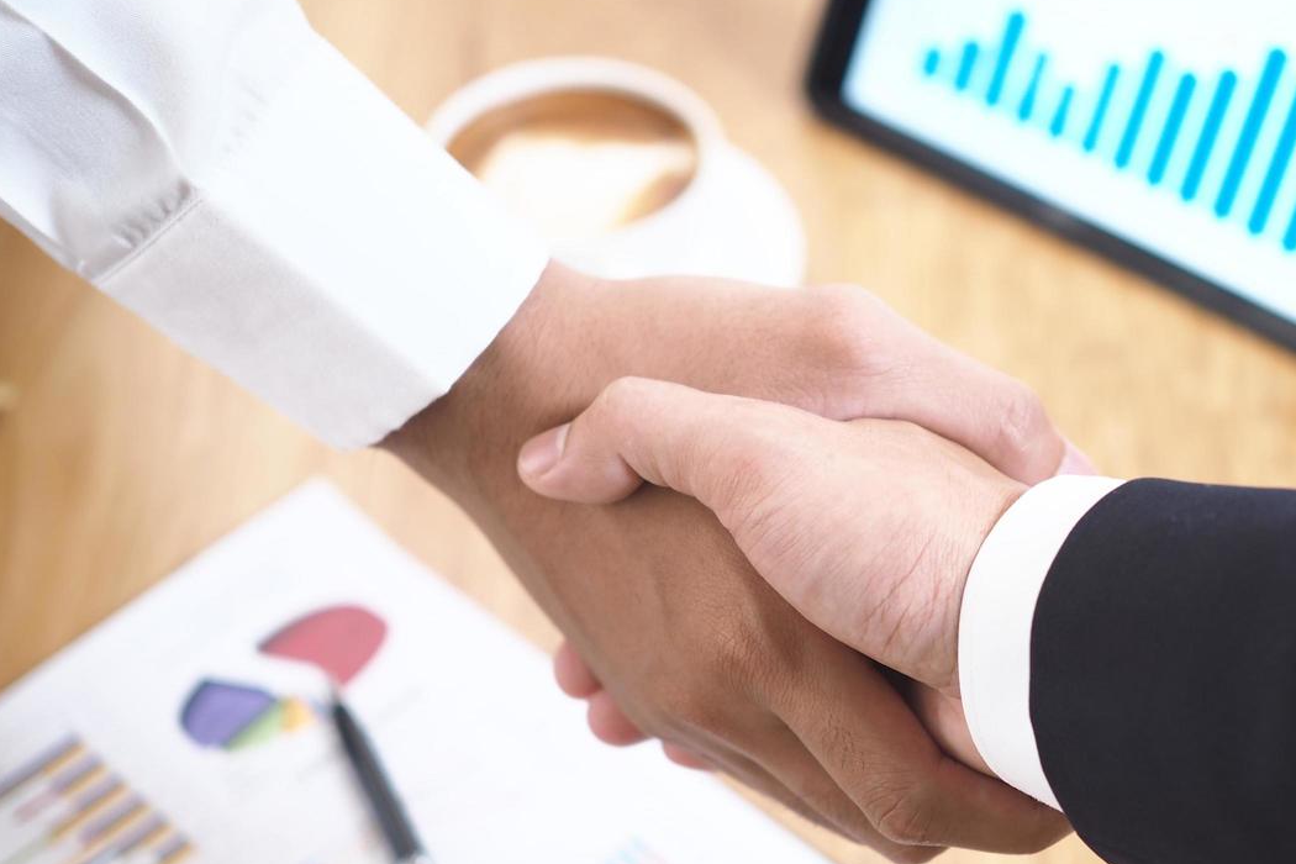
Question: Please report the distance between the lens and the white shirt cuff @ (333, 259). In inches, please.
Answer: 24.1in

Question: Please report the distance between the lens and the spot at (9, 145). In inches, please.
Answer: 23.0in

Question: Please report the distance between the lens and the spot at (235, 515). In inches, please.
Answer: 28.4in

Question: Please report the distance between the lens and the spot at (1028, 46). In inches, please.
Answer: 30.3in

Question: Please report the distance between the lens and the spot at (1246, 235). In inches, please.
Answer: 29.6in

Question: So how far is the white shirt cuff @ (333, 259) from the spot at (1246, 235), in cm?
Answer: 30.8cm

